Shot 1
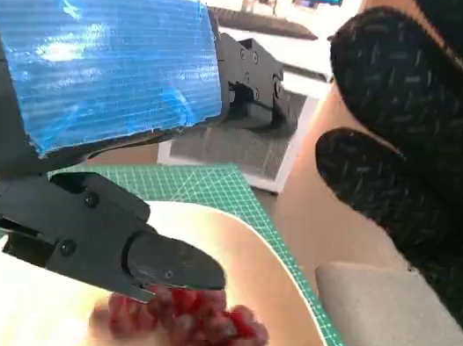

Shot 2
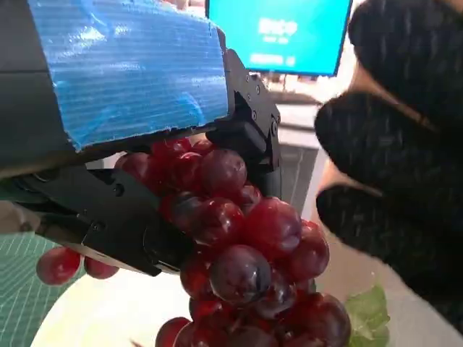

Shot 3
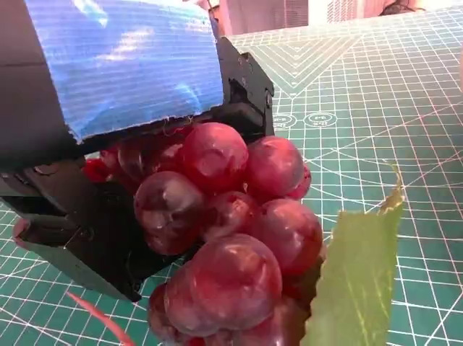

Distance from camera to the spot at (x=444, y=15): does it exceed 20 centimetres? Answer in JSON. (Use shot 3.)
{"value": true}
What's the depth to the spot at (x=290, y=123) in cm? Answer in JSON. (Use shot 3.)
{"value_cm": 18.9}
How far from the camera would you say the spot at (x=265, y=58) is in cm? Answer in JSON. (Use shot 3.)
{"value_cm": 27.9}
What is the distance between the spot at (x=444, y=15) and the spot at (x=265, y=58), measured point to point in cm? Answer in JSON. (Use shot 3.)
{"value_cm": 18.0}
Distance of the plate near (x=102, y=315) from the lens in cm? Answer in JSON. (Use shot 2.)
{"value_cm": 26.4}
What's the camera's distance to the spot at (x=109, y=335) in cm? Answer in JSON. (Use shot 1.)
{"value_cm": 25.8}
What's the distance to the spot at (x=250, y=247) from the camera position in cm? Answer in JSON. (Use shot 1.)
{"value_cm": 32.2}
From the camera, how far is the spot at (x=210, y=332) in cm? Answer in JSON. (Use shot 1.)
{"value_cm": 23.6}
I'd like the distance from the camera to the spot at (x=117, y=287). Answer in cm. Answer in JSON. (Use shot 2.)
{"value_cm": 28.7}
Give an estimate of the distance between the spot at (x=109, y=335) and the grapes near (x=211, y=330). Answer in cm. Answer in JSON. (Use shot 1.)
{"value_cm": 8.5}
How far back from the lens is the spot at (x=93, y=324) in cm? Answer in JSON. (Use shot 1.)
{"value_cm": 26.2}
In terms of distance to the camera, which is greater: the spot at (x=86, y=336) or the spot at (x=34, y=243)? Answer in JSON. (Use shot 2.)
{"value": "spot at (x=34, y=243)"}
